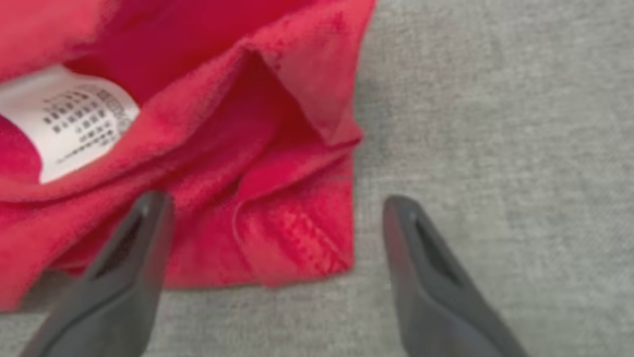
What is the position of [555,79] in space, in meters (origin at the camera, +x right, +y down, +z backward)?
(0.052, -0.022, -0.118)

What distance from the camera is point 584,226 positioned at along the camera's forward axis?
103 mm

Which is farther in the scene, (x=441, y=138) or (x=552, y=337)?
(x=441, y=138)

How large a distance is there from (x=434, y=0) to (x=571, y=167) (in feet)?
0.18

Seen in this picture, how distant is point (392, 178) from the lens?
0.381 feet

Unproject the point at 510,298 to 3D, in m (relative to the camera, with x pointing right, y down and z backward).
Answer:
(0.036, 0.022, -0.101)

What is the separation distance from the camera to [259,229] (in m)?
0.11

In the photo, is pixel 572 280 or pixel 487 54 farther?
pixel 487 54

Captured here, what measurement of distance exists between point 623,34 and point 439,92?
41 mm

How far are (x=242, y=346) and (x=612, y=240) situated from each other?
0.07 metres

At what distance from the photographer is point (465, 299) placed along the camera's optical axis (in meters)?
0.08

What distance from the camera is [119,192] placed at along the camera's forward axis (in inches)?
4.39

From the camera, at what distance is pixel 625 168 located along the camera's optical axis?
0.11 metres

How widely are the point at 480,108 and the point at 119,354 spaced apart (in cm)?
8.8

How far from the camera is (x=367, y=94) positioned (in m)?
0.13

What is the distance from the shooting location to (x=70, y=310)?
7.5cm

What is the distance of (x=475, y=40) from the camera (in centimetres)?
12.7

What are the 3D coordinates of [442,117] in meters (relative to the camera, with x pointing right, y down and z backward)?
(0.028, -0.014, -0.120)

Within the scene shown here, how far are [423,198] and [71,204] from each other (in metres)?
0.08

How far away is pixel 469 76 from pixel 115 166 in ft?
0.27
